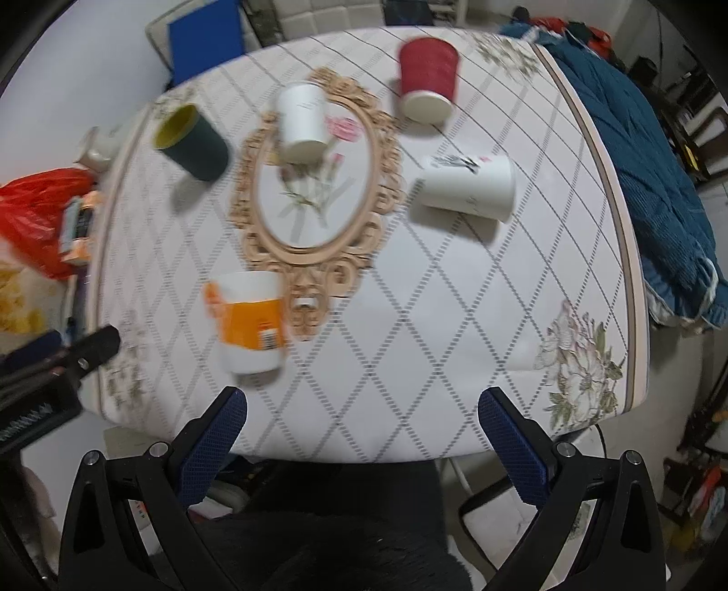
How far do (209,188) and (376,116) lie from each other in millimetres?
246

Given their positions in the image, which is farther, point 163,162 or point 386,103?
point 163,162

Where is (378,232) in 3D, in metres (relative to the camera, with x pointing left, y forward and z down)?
(-0.018, 0.292, -0.081)

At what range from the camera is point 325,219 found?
0.983 ft

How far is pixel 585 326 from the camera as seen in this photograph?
0.255 m

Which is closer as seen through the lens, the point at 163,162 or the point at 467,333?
the point at 467,333

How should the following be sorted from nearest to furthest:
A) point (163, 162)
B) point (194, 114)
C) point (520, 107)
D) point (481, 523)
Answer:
1. point (194, 114)
2. point (520, 107)
3. point (163, 162)
4. point (481, 523)

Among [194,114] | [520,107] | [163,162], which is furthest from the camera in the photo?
[163,162]

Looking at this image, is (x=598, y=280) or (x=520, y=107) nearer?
(x=598, y=280)

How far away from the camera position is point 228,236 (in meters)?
0.313

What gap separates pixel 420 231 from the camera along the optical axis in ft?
0.941

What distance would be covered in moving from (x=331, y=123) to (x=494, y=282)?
0.933 feet

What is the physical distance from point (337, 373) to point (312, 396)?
3.7 centimetres

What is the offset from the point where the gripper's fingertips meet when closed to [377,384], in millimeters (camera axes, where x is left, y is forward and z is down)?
(-16, 149, 40)

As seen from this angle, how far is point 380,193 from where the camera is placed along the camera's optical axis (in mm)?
295

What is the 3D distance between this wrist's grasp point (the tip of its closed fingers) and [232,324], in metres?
0.150

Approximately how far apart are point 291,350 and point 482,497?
618mm

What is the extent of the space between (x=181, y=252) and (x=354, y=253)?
240 millimetres

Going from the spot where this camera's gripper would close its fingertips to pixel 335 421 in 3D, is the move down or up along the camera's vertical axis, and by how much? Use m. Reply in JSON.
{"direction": "down", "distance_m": 0.081}

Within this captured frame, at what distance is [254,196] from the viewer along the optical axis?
31.4cm

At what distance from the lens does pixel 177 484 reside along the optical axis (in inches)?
2.22

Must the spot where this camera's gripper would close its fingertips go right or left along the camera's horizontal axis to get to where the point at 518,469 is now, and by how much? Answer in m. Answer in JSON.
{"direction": "right", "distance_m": 0.052}

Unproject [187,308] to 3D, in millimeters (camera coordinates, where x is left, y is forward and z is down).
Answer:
(224, 312, -2)

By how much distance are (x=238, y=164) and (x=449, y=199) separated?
0.281m

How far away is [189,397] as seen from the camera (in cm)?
30.1

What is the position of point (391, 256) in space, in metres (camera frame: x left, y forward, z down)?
(-0.032, 0.288, -0.055)

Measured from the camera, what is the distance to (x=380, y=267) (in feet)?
0.946
